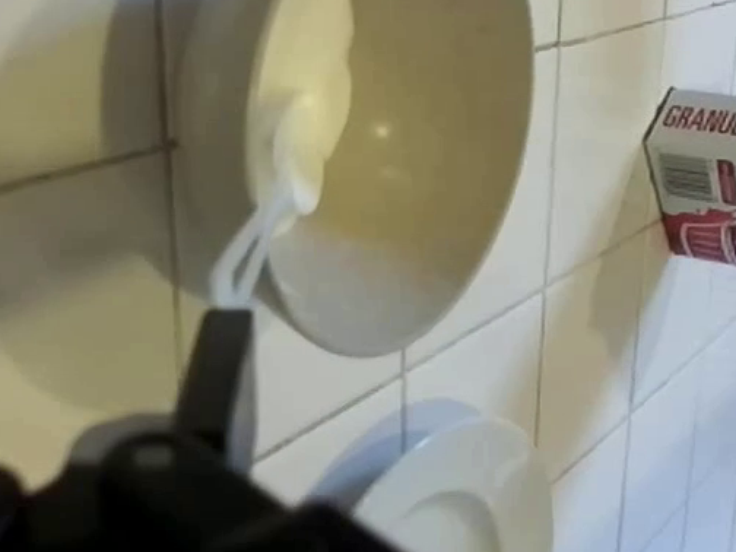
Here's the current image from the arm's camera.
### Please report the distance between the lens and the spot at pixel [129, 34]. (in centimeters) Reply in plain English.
The picture puts the spot at pixel [129, 34] at a depth of 26.8 centimetres.

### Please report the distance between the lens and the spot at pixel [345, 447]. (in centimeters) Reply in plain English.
The picture puts the spot at pixel [345, 447] at a depth of 39.2 centimetres.

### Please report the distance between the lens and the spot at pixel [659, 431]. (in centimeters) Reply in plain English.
The picture puts the spot at pixel [659, 431] at a depth of 66.5 centimetres.

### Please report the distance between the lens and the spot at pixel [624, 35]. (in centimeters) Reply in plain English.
The picture puts the spot at pixel [624, 35] at a depth of 50.1 centimetres.

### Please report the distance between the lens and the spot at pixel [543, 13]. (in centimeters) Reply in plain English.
The picture puts the spot at pixel [543, 13] at a depth of 43.4 centimetres.

